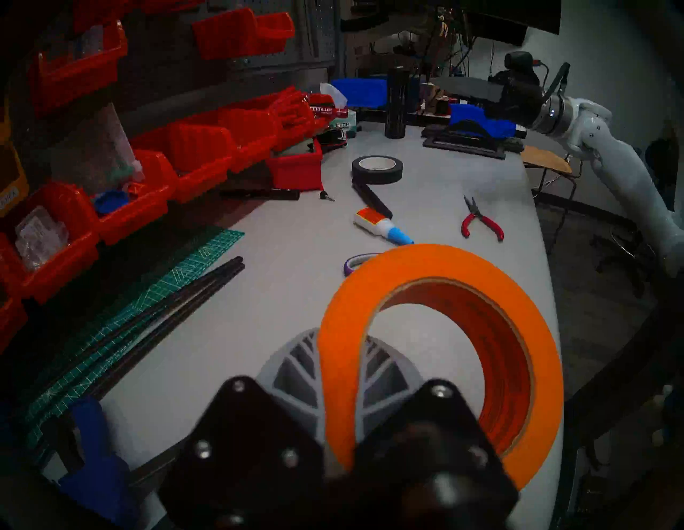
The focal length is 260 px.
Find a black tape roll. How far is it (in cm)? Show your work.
Pixel: (376, 168)
Endpoints: (351, 169), (402, 169)
Apparent size = 402 - 351 = 51 px
Actual size ~ 10.6 cm
Depth = focal length * actual size / apparent size = 260 * 10.6 / 51 = 54.0 cm
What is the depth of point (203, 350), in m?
0.252
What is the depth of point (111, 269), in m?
0.352
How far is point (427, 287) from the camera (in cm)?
12.6
